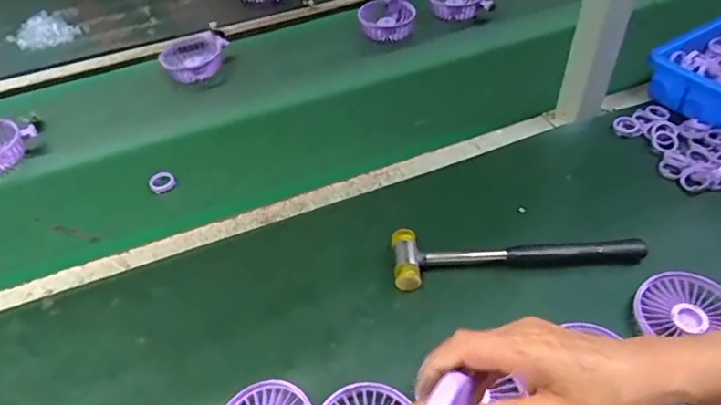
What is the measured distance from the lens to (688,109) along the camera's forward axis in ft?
2.243

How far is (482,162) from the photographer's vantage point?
1.977 feet

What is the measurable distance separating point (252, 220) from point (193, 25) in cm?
48.3

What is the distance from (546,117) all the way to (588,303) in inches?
10.65

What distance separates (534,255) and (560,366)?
0.755 feet

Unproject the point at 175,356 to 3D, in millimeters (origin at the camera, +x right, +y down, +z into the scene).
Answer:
(-167, 139, 493)

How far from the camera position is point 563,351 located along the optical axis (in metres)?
0.309

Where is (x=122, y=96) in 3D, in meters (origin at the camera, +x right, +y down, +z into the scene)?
(-0.336, -0.150, 0.770)

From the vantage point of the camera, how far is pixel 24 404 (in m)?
0.465

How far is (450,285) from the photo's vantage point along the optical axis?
1.724 feet

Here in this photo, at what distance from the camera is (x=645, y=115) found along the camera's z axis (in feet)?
2.259

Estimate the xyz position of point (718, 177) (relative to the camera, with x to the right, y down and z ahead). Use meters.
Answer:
(0.396, -0.028, 0.602)

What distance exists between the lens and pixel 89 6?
1.123m

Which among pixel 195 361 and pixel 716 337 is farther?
pixel 195 361

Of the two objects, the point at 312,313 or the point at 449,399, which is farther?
the point at 312,313

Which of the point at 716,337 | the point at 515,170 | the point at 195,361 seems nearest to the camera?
the point at 716,337

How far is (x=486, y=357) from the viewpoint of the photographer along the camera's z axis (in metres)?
0.318

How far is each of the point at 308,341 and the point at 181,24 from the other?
65.7 centimetres

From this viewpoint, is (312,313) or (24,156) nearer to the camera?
(312,313)

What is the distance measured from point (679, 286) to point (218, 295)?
1.411 feet

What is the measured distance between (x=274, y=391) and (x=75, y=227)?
334mm

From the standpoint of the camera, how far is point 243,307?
519 mm

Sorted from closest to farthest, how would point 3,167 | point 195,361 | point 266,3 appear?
point 195,361
point 3,167
point 266,3
